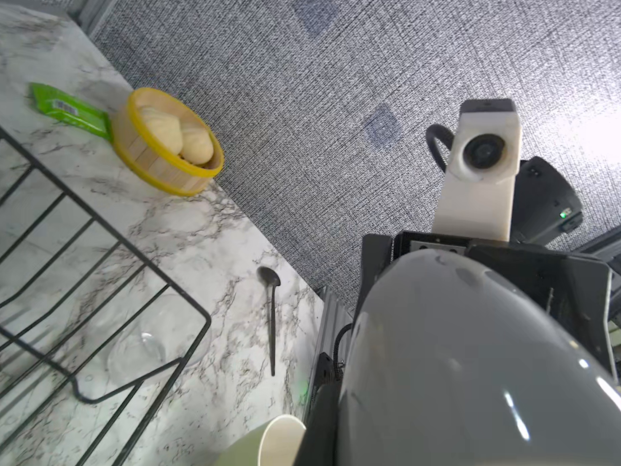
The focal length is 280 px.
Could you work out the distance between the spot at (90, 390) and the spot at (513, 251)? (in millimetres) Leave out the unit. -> 364
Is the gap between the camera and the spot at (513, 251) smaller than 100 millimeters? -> no
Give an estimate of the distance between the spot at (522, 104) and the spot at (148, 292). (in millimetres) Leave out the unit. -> 691
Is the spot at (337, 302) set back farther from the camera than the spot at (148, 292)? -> yes
